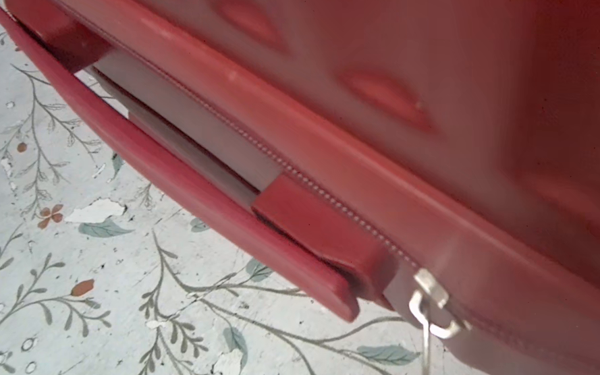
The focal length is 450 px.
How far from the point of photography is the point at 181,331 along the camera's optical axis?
242 millimetres

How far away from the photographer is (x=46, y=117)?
1.163ft

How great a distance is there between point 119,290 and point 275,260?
0.179m

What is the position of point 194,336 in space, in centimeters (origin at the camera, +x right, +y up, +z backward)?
(-4.6, -6.6, -23.9)

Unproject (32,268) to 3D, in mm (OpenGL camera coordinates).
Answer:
(-135, -39, -289)

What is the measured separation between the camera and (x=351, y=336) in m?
0.214

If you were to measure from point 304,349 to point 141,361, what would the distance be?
7.7 centimetres

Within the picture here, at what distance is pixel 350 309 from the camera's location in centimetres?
10.6

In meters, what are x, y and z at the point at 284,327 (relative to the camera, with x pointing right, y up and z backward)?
(-0.005, -0.062, -0.227)

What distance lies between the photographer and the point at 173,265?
263 millimetres

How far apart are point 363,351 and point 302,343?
0.096 ft

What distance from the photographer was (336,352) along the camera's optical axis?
212 millimetres

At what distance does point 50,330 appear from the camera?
10.38 inches

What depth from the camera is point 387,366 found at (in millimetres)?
202

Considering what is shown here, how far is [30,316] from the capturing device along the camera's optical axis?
272 mm
